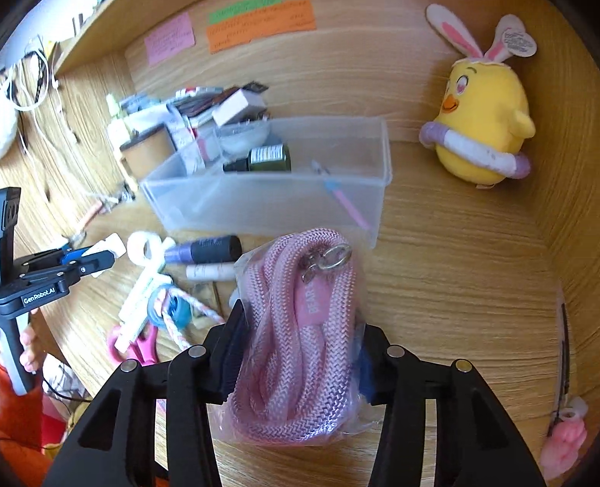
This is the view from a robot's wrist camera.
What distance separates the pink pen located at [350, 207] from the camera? Roughly 17.7 cm.
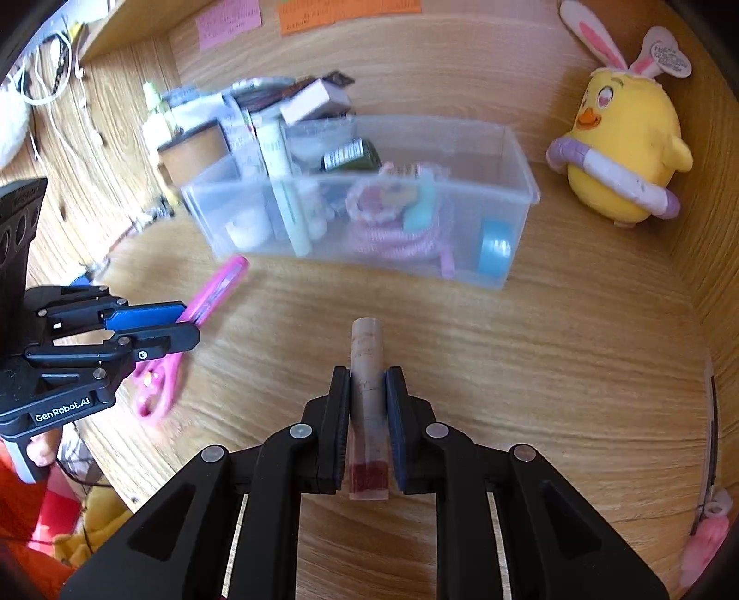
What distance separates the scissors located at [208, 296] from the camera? Roughly 15.4 cm.
